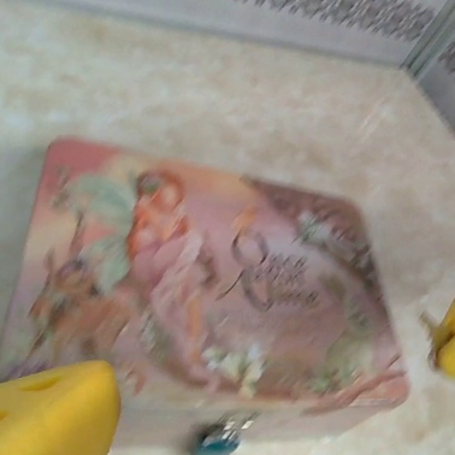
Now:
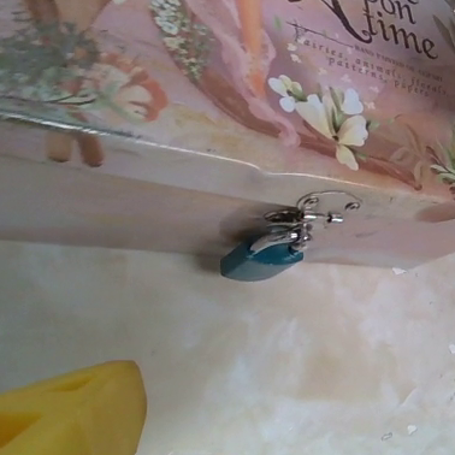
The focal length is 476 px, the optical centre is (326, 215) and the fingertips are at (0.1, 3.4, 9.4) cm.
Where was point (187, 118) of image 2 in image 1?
[155, 388]
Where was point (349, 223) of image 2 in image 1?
[261, 422]
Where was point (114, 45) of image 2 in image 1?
[120, 358]
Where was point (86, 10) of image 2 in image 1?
[107, 342]
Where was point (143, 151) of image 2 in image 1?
[132, 411]
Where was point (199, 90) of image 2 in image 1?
[162, 371]
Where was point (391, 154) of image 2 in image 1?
[278, 381]
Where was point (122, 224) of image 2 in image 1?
[126, 437]
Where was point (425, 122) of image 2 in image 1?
[306, 352]
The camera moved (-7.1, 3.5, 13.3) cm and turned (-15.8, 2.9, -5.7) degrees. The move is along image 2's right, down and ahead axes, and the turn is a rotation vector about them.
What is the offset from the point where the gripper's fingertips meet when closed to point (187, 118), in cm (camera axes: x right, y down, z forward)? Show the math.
In image 1: (155, 388)
Lens distortion: small
Corrected for the turn = (155, 388) rotated by (15.8, -2.9, 5.7) degrees = (128, 234)
Disparity in y = 234 - 118 = 116 px
Pixels from centre = 234 - 215 = 19 px
Depth = (focal length * move down - pixels from centre * move ahead) / disparity = (476 * 3.5 - 19 * 13.3) / 116 = (1666 - 252.7) / 116 = 1413.3 / 116 = 12.2 cm
Right of the camera = (x - centre x) * depth / focal length = (187 - 326) * 12.2 / 476 = -3.6 cm
Down from the camera = (y - centre y) * depth / focal length = (118 - 215) * 12.2 / 476 = -2.5 cm
Offset = (right, down, depth) - fingertips = (-3.6, -2.5, 12.2) - (0.1, 3.4, 9.4) = (-3.7, -5.9, 2.8) cm
If I closed now, would that point be between the fingertips? no
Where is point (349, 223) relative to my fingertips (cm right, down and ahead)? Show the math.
In image 1: (261, 422)
Lens distortion: small
Corrected for the turn = (261, 422) rotated by (15.8, -2.9, 5.7) degrees = (229, 273)
Disparity in x = 229 - 349 = -120 px
Pixels from centre = 229 - 326 = -97 px
Depth = (focal length * move right - pixels from centre * move ahead) / disparity = (476 * (-7.1) - (-97) * 13.3) / (-120) = (-3379.6 - (-1290.1)) / (-120) = -2089.5 / (-120) = 17.4 cm
Right of the camera = (x - centre x) * depth / focal length = (349 - 326) * 17.4 / 476 = 0.8 cm
Down from the camera = (y - centre y) * depth / focal length = (223 - 215) * 17.4 / 476 = 0.3 cm
Offset = (right, down, depth) - fingertips = (0.8, 0.3, 17.4) - (0.1, 3.4, 9.4) = (0.7, -3.1, 8.0) cm
If I closed now, would that point be between the fingertips? no
